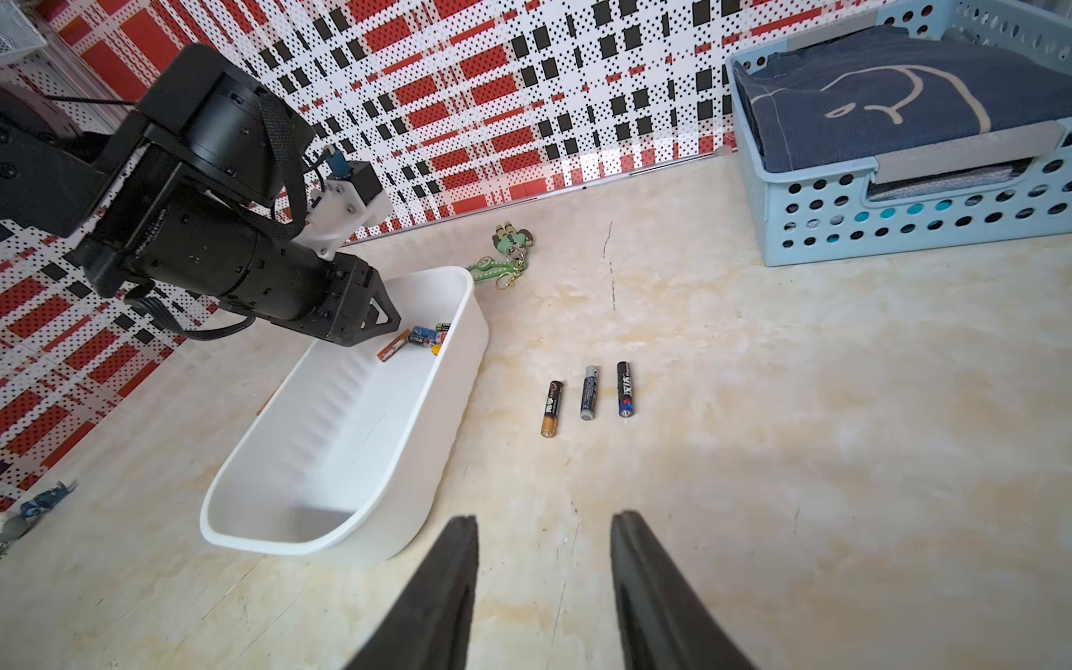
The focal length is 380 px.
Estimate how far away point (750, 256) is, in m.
0.338
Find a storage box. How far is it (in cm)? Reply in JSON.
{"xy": [817, 215], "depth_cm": 27.6}
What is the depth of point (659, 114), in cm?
52.2
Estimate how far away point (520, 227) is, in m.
0.523
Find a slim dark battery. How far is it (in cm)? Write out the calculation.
Location: (623, 366)
Endpoints: (623, 361), (627, 417)
Apparent size = √((627 - 623)² + (417 - 361)²) = 56 px
Physical size ≈ 4.3 cm
Depth = focal length × physical size / apparent size = 380 × 4.3 / 56 = 29.2 cm
